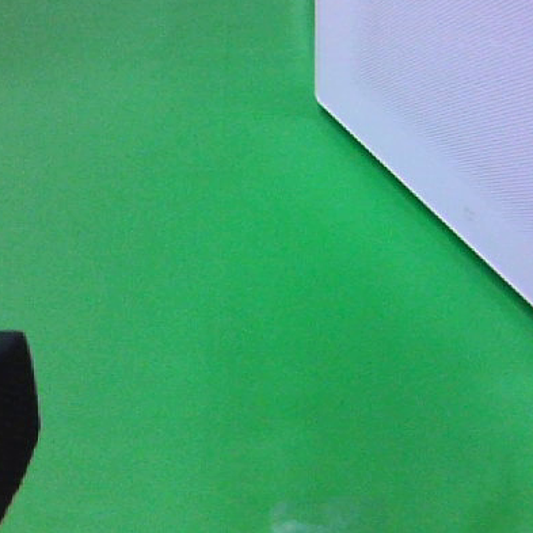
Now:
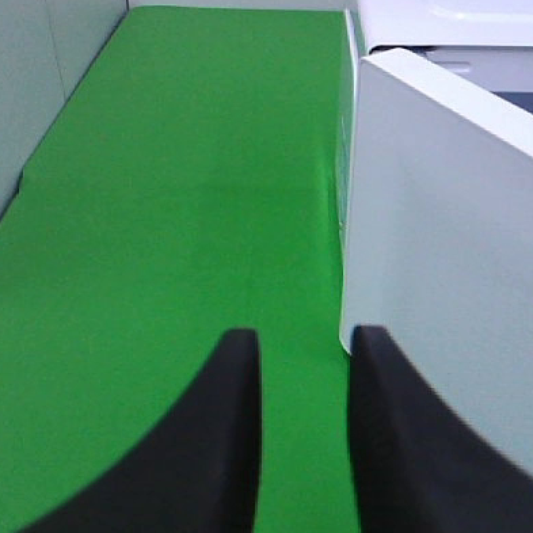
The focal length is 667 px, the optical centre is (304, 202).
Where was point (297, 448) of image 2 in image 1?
[278, 191]
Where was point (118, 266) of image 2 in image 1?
[94, 48]
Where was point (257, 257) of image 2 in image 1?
[232, 32]
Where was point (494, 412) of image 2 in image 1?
[455, 126]
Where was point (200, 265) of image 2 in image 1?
[176, 43]
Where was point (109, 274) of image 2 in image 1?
[86, 56]
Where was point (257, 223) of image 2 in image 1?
[231, 1]
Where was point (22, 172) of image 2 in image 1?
out of view
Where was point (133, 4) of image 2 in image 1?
out of view
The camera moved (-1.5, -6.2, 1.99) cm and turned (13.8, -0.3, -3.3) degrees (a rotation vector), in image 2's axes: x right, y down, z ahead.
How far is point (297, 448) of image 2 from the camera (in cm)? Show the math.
In image 1: (278, 191)
Lens distortion: small
Corrected for the turn = (278, 191) rotated by (-13.8, 0.3, 3.3) degrees = (277, 353)
Shift in y = 353 − 448 = -95 px
Pixels from centre = 353 − 202 = 151 px
Depth = (focal length × move down − pixels from centre × move ahead) / shift = (667 × (-6.2) − 151 × 1.99) / (-95) = (-4135.4 − 300.49) / (-95) = -4435.89 / (-95) = 46.7 cm
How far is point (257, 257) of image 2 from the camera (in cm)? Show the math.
In image 1: (232, 32)
Lens distortion: small
Corrected for the turn = (232, 32) rotated by (-13.8, 0.3, 3.3) degrees = (243, 193)
Shift in y = 193 − 257 = -64 px
Pixels from centre = 193 − 202 = -9 px
Depth = (focal length × move down − pixels from centre × move ahead) / shift = (667 × (-6.2) − (-9) × 1.99) / (-64) = (-4135.4 − (-17.91)) / (-64) = -4117.49 / (-64) = 64.3 cm
